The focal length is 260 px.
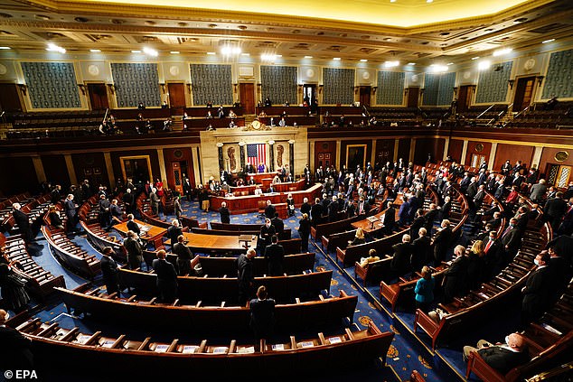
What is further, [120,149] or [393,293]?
[120,149]

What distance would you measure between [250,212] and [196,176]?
18.0 feet

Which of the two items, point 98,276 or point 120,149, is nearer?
point 98,276

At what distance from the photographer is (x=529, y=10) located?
11.1 m

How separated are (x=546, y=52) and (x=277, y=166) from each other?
1753 cm

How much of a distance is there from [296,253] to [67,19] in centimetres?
1385

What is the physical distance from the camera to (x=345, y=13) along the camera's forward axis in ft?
43.8

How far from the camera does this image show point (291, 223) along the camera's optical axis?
1136cm

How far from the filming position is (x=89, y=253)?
8305 millimetres

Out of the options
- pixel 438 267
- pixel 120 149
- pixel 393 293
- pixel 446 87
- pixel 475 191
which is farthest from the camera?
pixel 446 87

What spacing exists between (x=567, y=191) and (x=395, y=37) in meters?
11.1

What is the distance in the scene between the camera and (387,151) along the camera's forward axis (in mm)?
19828

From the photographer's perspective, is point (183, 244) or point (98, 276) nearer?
point (183, 244)

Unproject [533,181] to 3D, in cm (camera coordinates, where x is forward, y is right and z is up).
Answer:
(1149, 1099, 44)

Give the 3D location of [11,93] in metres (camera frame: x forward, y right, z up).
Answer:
(15.60, -16.61, 5.89)

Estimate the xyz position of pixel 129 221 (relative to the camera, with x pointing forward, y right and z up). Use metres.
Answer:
(7.77, -4.71, -0.92)

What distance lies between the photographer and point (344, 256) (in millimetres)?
7004

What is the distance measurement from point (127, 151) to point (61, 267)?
9187 millimetres

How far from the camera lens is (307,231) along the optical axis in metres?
7.71

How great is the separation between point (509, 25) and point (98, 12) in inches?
751

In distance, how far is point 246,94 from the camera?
19688 mm

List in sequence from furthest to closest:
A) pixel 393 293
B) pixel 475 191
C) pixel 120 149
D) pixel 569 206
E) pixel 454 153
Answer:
pixel 454 153
pixel 120 149
pixel 475 191
pixel 569 206
pixel 393 293

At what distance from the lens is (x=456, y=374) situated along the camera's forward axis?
13.2 ft
